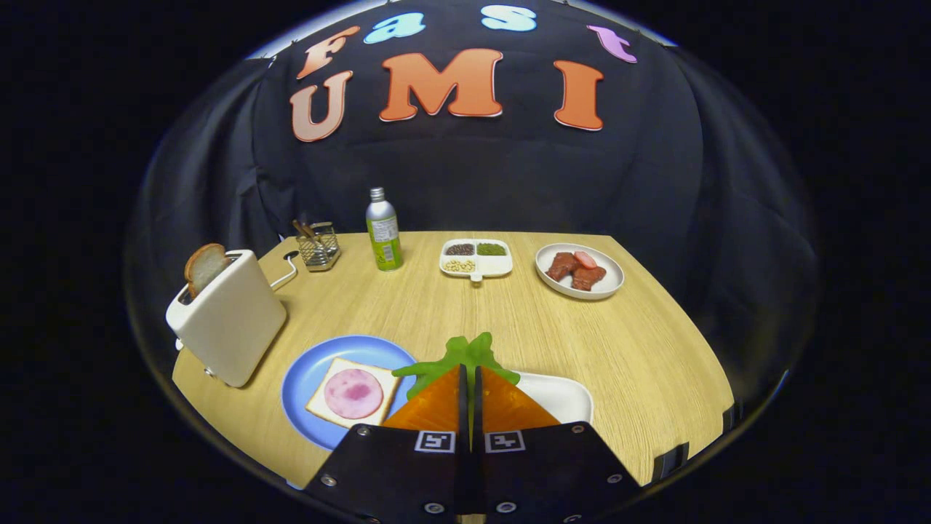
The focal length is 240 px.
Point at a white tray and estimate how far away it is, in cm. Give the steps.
Position in the image: (492, 264)
Opposite edges: (439, 260), (512, 260)
Size in the image = 512 − 439 = 73 px
Real size ≈ 15.8 cm
Depth = focal length × real size ÷ size in the image = 240 × 15.8 ÷ 73 = 51.9 cm
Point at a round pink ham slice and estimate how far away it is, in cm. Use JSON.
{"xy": [353, 395], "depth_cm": 21.1}
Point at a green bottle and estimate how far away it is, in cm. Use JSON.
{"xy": [380, 213], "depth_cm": 42.7}
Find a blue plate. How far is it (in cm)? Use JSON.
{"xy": [366, 350], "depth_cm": 28.5}
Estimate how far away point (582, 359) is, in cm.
29.2
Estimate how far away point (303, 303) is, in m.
0.382
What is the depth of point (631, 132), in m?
0.478
